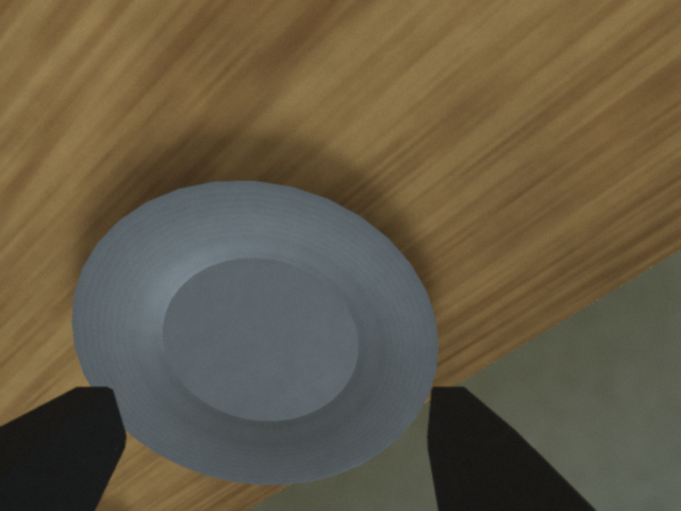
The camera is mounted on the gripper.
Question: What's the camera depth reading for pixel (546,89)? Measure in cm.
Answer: 16.0 cm

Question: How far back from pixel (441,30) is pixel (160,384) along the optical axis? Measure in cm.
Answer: 5.9 cm

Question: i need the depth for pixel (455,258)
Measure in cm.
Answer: 18.9 cm

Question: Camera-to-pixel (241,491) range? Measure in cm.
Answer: 25.3 cm

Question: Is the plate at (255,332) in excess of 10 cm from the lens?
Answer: yes

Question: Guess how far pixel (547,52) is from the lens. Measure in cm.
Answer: 15.4 cm

